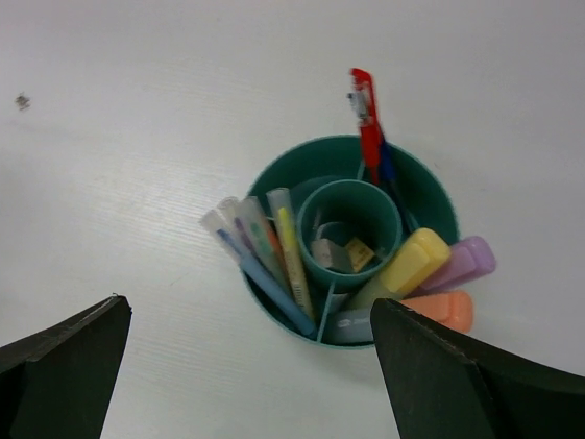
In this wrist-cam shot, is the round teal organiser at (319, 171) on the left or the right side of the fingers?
Right!
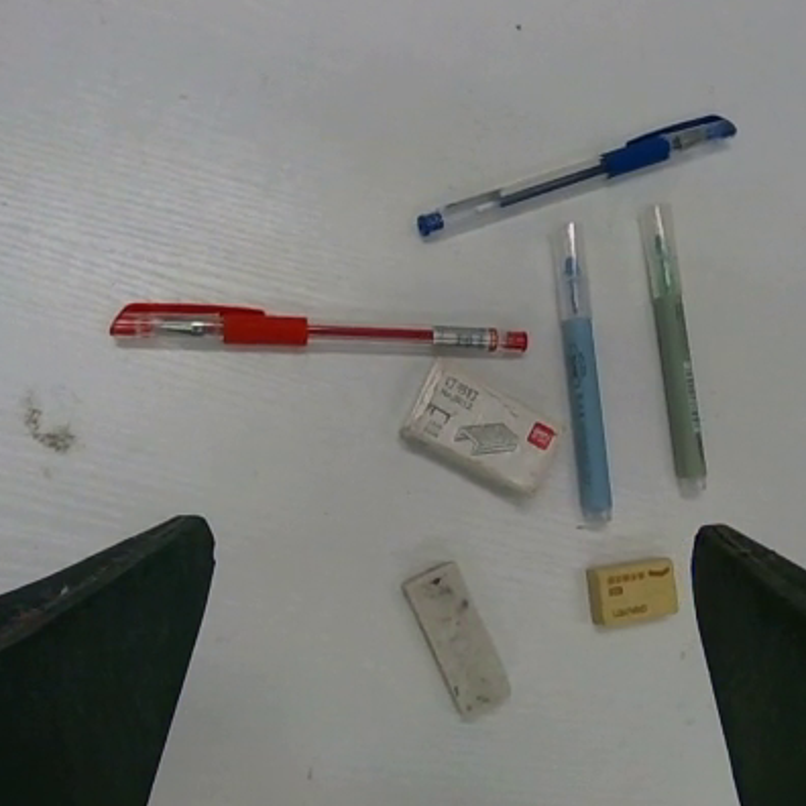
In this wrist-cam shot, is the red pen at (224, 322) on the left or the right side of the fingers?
Left!
